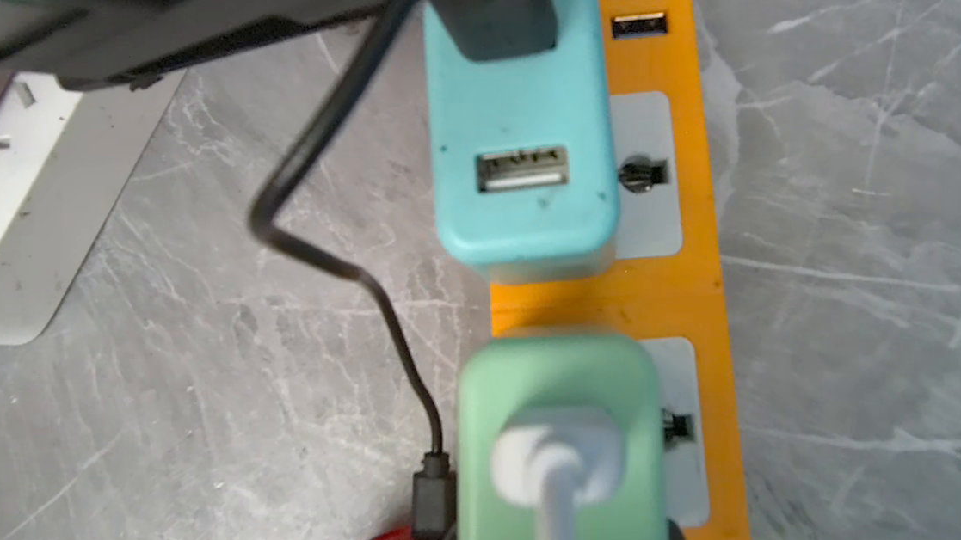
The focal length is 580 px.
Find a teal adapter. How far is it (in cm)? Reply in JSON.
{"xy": [517, 113], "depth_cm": 7.9}
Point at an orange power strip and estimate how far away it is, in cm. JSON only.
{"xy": [661, 296], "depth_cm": 11.7}
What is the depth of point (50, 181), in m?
0.14
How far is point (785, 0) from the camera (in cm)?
16.1
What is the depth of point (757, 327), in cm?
14.9
